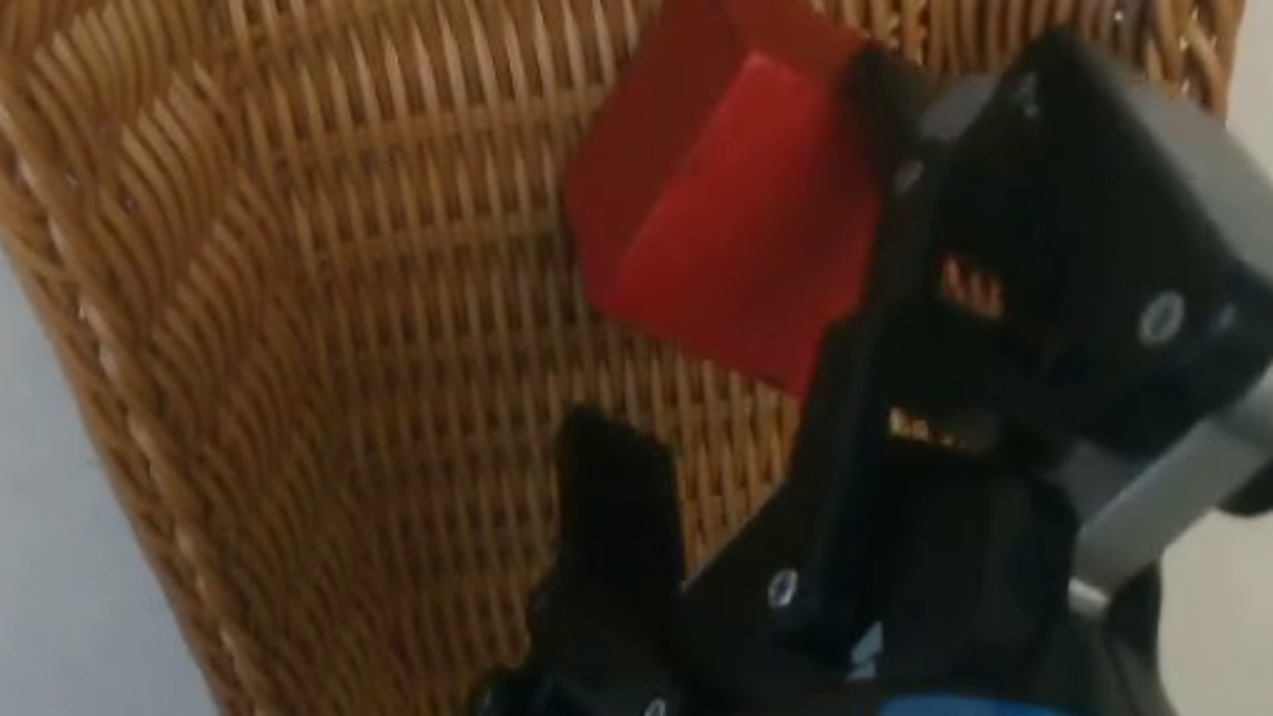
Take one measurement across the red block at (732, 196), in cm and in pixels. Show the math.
Physical span ≈ 6.1 cm
Edge pixels: (653, 337), (832, 22)
Span in the image = sqrt((832 - 653)^2 + (337 - 22)^2) = 362 px
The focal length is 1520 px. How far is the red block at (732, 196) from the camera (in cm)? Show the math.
Distance = focal length * physical span / span in the image = 1520 * 6.1 / 362 = 25.6 cm
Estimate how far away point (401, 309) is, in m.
0.307
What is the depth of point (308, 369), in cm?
31.2
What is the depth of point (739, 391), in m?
0.323
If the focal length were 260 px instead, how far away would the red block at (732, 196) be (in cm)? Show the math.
Distance = focal length * physical span / span in the image = 260 * 6.1 / 362 = 4.4 cm
